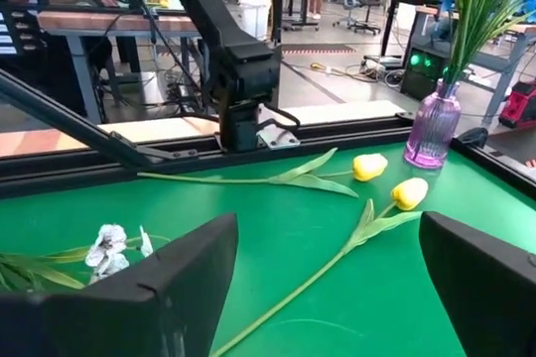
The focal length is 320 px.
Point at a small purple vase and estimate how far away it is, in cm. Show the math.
Pixel: (438, 117)
Edges: (420, 166), (448, 85)
Apparent size = sqrt((448 - 420)^2 + (166 - 85)^2) = 86 px
Physical size: about 12.8 cm
Distance = focal length * physical size / apparent size = 320 * 12.8 / 86 = 47.6 cm
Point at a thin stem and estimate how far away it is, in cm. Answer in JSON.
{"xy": [328, 267], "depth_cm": 32.0}
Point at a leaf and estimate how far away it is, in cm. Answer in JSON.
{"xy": [308, 181], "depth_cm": 44.2}
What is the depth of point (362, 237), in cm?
35.3
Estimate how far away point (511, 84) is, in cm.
308.8
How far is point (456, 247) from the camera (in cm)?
8.5
